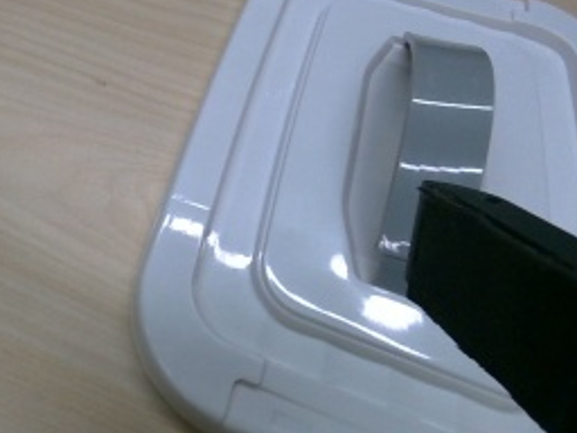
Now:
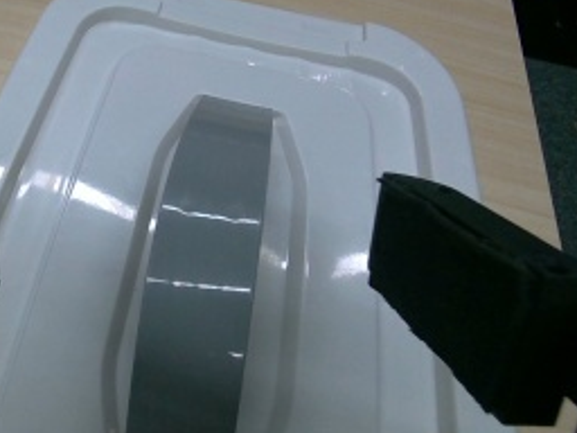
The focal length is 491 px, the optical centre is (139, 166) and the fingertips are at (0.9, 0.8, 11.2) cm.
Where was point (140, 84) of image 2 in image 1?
[342, 28]
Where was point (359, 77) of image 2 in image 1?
[521, 39]
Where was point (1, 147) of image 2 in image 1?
[245, 60]
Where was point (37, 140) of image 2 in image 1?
[268, 61]
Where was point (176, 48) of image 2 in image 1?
[368, 4]
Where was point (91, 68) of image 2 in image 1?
[302, 13]
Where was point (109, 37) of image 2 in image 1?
out of view
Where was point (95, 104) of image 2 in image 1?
[308, 40]
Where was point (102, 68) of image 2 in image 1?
[311, 13]
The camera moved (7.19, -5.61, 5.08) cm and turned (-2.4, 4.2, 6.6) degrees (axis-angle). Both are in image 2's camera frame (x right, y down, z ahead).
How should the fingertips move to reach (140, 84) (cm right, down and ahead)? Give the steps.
Match in image 1: (342, 28)
Lens distortion: small
Corrected for the turn = (342, 28) rotated by (2.4, -4.2, -6.6) degrees = (286, -11)
Shift in x = 286 - 140 = 146 px
Pixels from centre = 286 - 139 = 147 px
Depth = (focal length * move right - pixels from centre * move ahead) / shift = (491 * 7.19 - 147 * 5.08) / 146 = (3530.29 - 746.76) / 146 = 2783.53 / 146 = 19.1 cm
Right of the camera = (x - centre x) * depth / focal length = (140 - 139) * 19.1 / 491 = 0.0 cm
Down from the camera = (y - centre y) * depth / focal length = (84 - 166) * 19.1 / 491 = -3.2 cm
Offset = (right, down, depth) - fingertips = (0.0, -3.2, 19.1) - (0.9, 0.8, 11.2) = (-0.9, -4.0, 7.9) cm
Is that point where the fingertips would close? no
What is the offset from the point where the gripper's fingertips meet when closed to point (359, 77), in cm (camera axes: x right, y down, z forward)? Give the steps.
Match in image 1: (521, 39)
Lens distortion: small
Corrected for the turn = (521, 39) rotated by (2.4, -4.2, -6.6) degrees = (454, -16)
Shift in x = 454 - 359 = 95 px
Pixels from centre = 454 - 139 = 315 px
Depth = (focal length * move right - pixels from centre * move ahead) / shift = (491 * 7.19 - 315 * 5.08) / 95 = (3530.29 - 1600.2) / 95 = 1930.09 / 95 = 20.3 cm
Right of the camera = (x - centre x) * depth / focal length = (359 - 139) * 20.3 / 491 = 9.1 cm
Down from the camera = (y - centre y) * depth / focal length = (77 - 166) * 20.3 / 491 = -3.7 cm
Offset = (right, down, depth) - fingertips = (9.1, -3.7, 20.3) - (0.9, 0.8, 11.2) = (8.2, -4.5, 9.1) cm
Is that point where the fingertips would close? no
